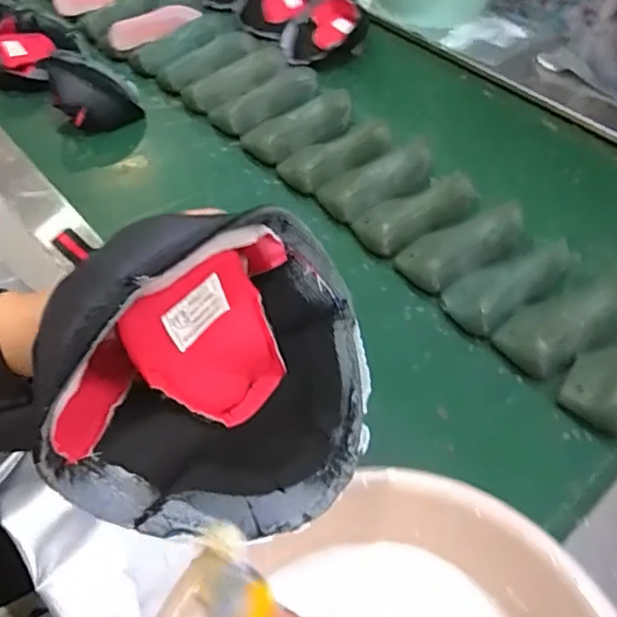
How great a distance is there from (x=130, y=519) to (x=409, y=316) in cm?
52.4

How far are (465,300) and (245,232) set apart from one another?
48.0 centimetres

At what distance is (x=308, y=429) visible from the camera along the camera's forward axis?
33.9cm

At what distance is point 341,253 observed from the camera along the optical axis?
0.824 meters

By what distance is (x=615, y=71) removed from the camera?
1.131 m

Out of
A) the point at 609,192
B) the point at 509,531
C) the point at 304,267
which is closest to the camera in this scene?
the point at 304,267

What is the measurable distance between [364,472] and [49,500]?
0.938 feet

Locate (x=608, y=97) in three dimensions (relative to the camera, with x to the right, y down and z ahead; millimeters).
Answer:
(572, -402, 1109)

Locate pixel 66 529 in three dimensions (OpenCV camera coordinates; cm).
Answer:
(-20.8, 19.0, 49.9)

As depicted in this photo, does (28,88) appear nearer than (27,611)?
No

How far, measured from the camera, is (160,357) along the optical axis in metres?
0.278

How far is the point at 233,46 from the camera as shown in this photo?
104.8cm

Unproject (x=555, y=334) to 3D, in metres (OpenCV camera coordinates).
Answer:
(0.280, 0.029, 0.660)

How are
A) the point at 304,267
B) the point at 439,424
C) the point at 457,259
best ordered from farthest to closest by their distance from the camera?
1. the point at 457,259
2. the point at 439,424
3. the point at 304,267

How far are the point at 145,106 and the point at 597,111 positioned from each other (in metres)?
0.841

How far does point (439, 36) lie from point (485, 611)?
114.2cm

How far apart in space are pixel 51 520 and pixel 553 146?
3.186 feet

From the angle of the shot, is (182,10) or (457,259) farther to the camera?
(182,10)

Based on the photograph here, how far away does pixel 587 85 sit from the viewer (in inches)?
44.26

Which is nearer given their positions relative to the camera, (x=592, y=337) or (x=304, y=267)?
(x=304, y=267)

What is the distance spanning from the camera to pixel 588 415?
2.063ft

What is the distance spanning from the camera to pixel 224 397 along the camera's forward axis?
0.307 m

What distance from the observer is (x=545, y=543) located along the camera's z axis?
402mm
